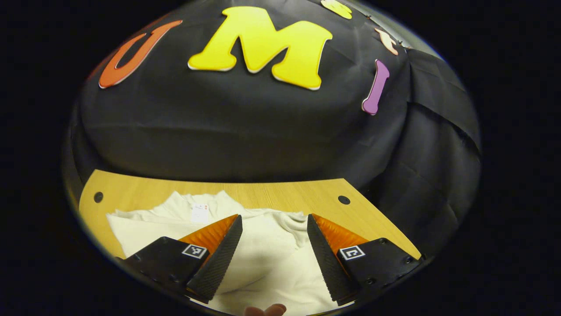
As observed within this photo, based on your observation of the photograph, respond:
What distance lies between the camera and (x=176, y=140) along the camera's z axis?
0.269m

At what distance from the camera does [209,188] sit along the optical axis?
353 mm

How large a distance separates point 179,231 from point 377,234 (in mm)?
548

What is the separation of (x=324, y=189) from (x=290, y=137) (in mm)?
272

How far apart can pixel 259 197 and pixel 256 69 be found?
1.225 ft

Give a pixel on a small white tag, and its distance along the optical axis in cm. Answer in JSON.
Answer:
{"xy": [200, 213], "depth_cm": 27.0}

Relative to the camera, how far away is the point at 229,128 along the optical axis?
1.010ft

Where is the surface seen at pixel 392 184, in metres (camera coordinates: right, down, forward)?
(0.633, 0.160, 0.593)

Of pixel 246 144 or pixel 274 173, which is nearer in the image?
pixel 246 144

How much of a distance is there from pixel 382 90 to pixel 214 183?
755 mm

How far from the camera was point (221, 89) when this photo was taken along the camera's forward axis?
249 millimetres

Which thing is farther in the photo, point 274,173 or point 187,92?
point 274,173

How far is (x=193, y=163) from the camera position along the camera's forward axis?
320 mm

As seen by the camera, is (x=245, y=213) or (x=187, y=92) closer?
(x=187, y=92)

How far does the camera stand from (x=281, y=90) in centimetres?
30.1

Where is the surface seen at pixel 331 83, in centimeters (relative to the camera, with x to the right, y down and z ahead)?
(15.1, -25.3, 33.1)

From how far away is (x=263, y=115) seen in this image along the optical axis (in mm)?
323

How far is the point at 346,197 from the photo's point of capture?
0.480 meters
